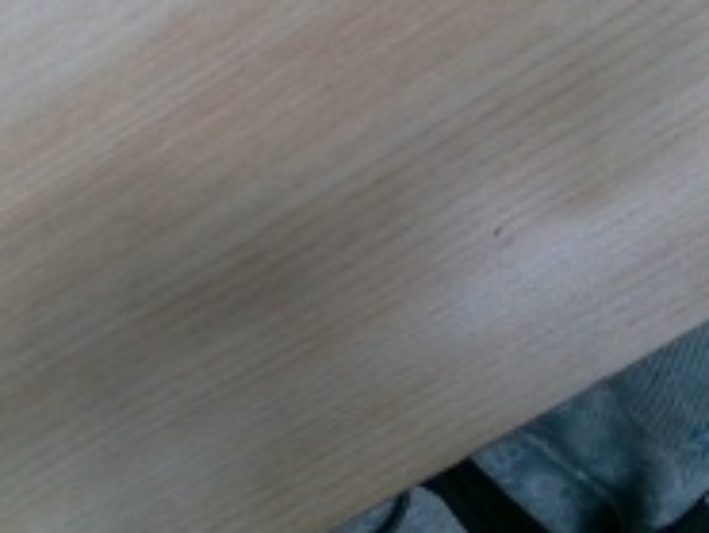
Give me the range from the camera to the surface at (297, 74).
a. 3.0 cm
b. 11.4 cm
c. 22.4 cm
d. 5.8 cm
b
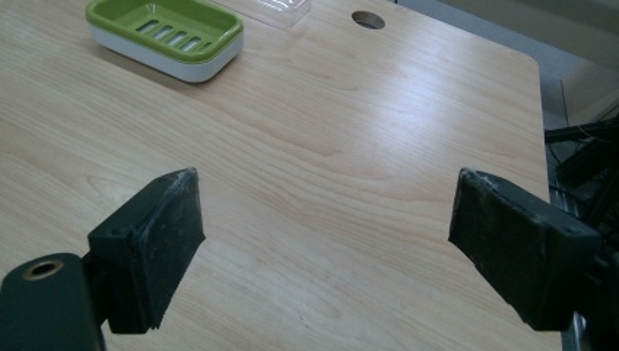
Give me the range from the camera to the surface at (589, 130).
a. 16.6 cm
b. 61.7 cm
c. 32.0 cm
d. 118.8 cm
d
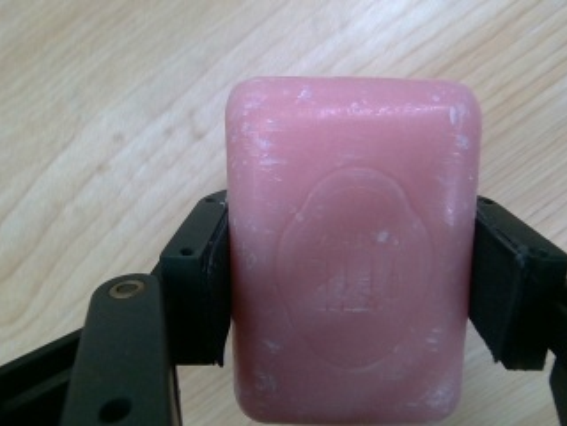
Give me the range from the camera to the surface at (43, 174).
a. 3.1 cm
b. 6.5 cm
c. 13.9 cm
d. 29.5 cm
c
